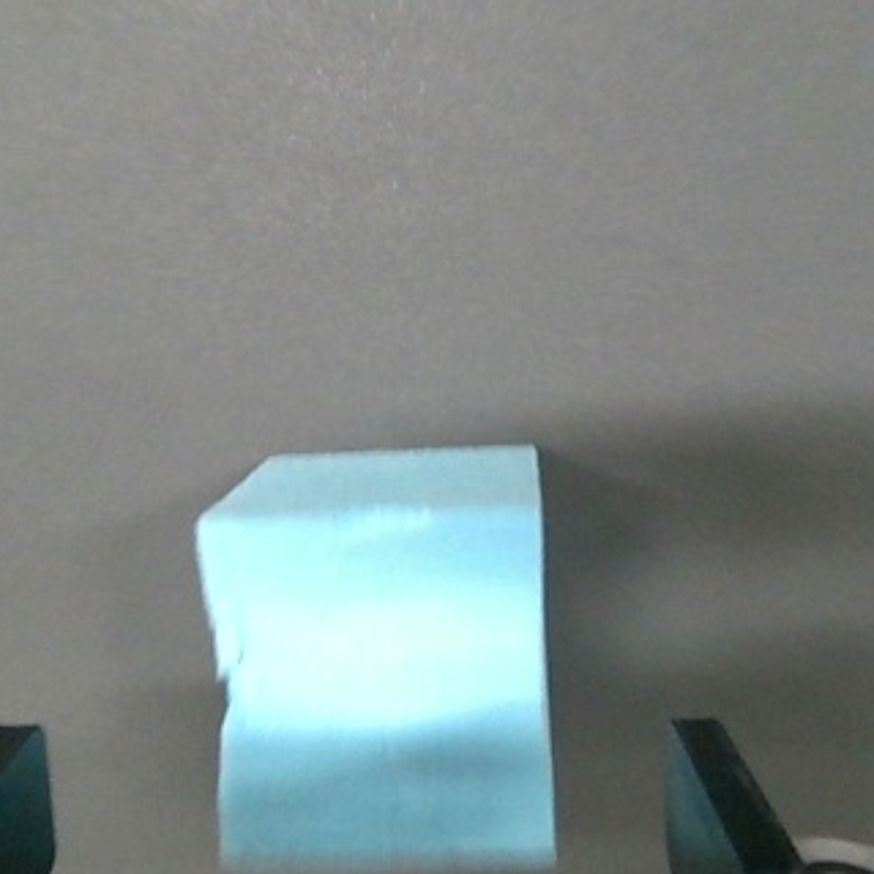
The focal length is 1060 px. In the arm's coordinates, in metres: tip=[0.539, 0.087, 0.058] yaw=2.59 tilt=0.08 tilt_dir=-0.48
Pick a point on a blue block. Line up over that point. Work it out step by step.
Blue block: at (370, 577)
Going straight down, the gripper lands at: (369, 770)
Offset right in the image ~ 0.000 m
Offset up in the image ~ 0.032 m
Image right, in the arm's axes = (cos(yaw), sin(yaw)) = (cos(2.59), sin(2.59)) = (-0.852, 0.524)
Image up, in the arm's axes = (-sin(yaw), cos(yaw)) = (-0.524, -0.852)
Move = offset right * image right + offset up * image up = 0.000 * (-0.852, 0.524) + 0.032 * (-0.524, -0.852) = (-0.017, -0.027) m
Goal = tip + move = (0.539, 0.087) + (-0.017, -0.027) = (0.522, 0.060) m
Distance to move = sqrt((-0.017)**2 + (-0.027)**2) = 0.032 m
Lined up before the move (within 0.02 m)? 0.032 >= 0.02, so no
